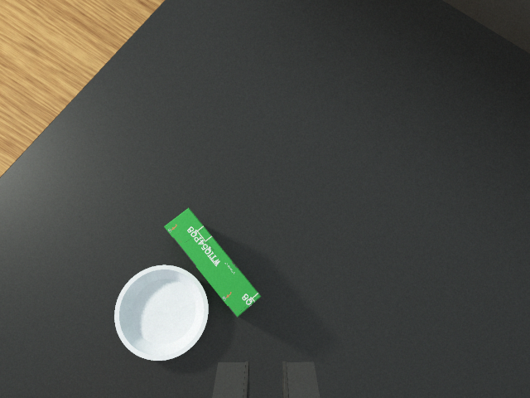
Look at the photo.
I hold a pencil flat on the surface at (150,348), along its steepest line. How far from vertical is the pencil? about 33°
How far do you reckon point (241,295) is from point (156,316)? about 3.6 inches
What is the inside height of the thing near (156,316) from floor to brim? about 0.5 inches
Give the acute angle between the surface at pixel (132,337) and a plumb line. about 33°
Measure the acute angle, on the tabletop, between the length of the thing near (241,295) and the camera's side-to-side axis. about 50°
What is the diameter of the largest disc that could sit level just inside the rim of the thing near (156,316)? about 2.9 inches
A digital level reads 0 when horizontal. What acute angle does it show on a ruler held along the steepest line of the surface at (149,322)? about 0°
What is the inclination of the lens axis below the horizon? about 74°
